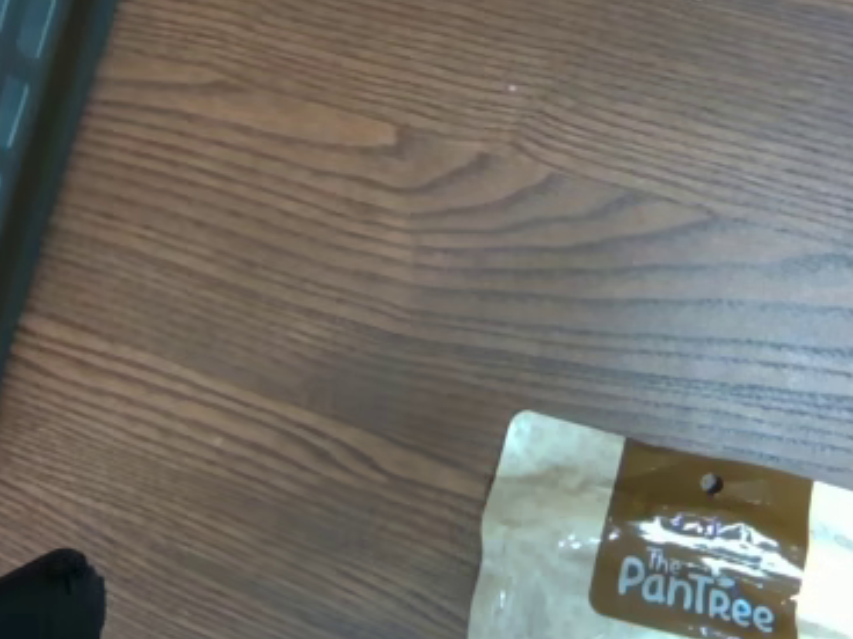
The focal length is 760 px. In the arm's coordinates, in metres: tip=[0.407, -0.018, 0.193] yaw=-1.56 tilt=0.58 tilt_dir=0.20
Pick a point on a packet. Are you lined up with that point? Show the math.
Packet: pixel (687, 591)
Going straight down, the gripper lands at: (549, 475)
Gap right in the image ≈ 0.050 m
Gap up in the image ≈ -0.039 m
Image right, in the arm's axes = (cos(yaw), sin(yaw)) = (cos(-1.56), sin(-1.56)) = (0.011, -1.000)
Image up, in the arm's axes = (-sin(yaw), cos(yaw)) = (1.000, 0.011)
Move = gap right × image right + gap up × image up = 0.050 × (0.011, -1.000) + (-0.039) × (1.000, 0.011) = (-0.038, -0.050) m
New position = tip + move = (0.407, -0.018) + (-0.038, -0.050) = (0.369, -0.068) m
Distance to move = √((-0.038)² + (-0.050)²) = 0.063 m
Lined up (within 0.02 m)? 0.063 ≥ 0.02, so no
